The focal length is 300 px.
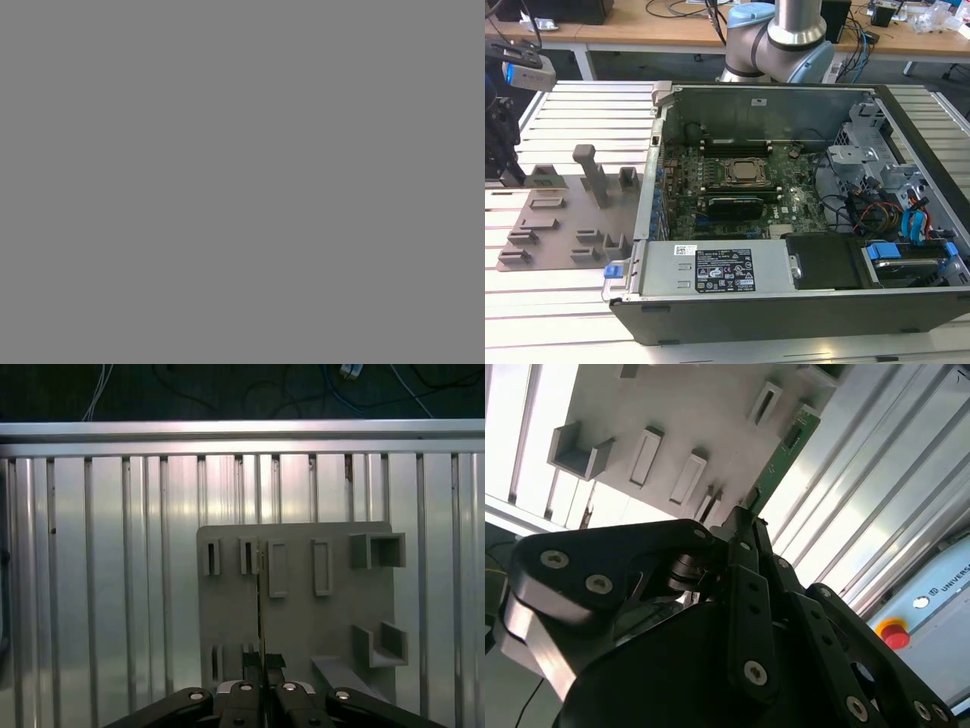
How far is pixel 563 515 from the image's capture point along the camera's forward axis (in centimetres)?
33.7

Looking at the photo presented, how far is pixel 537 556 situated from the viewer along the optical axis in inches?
2.86

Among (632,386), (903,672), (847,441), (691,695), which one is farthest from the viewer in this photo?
(847,441)

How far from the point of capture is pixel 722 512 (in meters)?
0.321

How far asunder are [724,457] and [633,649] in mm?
251

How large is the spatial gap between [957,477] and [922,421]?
7.5 cm

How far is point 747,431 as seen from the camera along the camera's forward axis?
0.279m

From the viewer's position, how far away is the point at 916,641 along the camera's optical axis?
0.379m

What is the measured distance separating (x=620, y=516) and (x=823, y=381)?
241 millimetres

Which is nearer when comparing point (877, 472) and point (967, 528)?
point (877, 472)

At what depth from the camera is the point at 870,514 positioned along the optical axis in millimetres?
326

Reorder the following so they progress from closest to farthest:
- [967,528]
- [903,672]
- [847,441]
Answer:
[903,672]
[847,441]
[967,528]

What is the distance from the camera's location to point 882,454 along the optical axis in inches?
11.57

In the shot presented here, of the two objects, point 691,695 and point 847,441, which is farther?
point 847,441

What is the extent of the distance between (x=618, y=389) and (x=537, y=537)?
0.235 metres

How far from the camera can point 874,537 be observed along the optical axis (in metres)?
0.340

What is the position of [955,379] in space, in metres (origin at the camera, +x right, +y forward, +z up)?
(0.201, 0.261, 0.144)

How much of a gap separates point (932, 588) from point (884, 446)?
0.169 m

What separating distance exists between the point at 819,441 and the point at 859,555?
146 millimetres

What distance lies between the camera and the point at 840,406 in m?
0.274

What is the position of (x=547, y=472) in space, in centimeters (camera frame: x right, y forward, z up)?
(-18.8, 31.2, 7.4)

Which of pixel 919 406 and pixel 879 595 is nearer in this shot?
pixel 919 406

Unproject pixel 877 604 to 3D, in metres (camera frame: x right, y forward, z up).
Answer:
(0.193, 0.381, -0.077)
